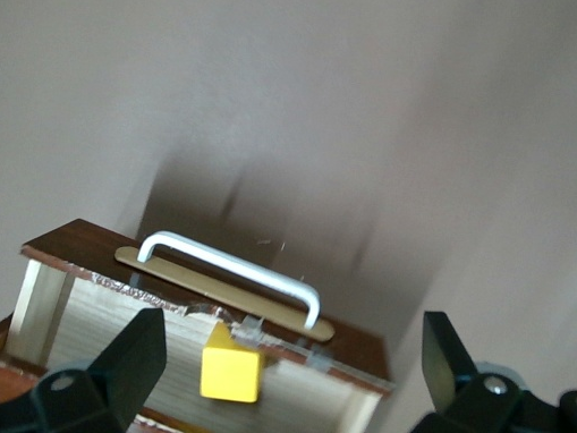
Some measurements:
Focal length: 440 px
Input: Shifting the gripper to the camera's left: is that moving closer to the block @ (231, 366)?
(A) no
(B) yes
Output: B
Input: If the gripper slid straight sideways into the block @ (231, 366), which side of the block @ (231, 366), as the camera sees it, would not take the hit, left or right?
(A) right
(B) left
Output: B
